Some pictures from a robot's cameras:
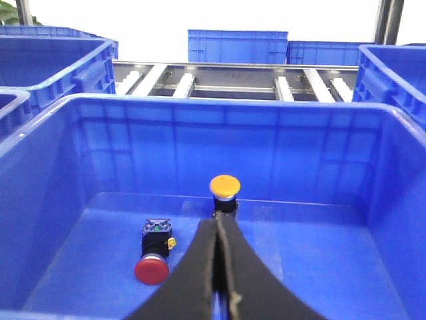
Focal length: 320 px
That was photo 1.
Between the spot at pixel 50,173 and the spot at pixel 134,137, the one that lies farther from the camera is the spot at pixel 134,137.
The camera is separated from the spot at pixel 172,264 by thirty-eight centimetres.
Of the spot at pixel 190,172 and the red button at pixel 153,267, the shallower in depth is the red button at pixel 153,267.
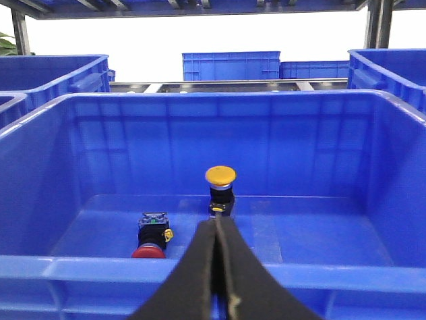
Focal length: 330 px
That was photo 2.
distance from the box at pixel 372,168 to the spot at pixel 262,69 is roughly ninety-four centimetres
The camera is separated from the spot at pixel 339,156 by forty-five centimetres.
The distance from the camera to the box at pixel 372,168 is forty-one centimetres.
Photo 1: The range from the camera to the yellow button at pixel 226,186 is forty centimetres.
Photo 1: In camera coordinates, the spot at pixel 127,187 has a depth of forty-nine centimetres.
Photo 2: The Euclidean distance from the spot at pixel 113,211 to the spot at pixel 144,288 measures thirty-one centimetres.
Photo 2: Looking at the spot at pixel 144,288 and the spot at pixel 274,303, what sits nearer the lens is the spot at pixel 274,303.
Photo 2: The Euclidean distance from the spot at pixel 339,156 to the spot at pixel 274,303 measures forty-one centimetres.
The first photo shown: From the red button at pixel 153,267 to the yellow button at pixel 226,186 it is twelve centimetres.
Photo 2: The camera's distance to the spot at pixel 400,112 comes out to thirty-six centimetres.
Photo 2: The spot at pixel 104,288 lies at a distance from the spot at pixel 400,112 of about thirty-four centimetres.
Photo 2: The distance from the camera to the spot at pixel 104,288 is eighteen centimetres.
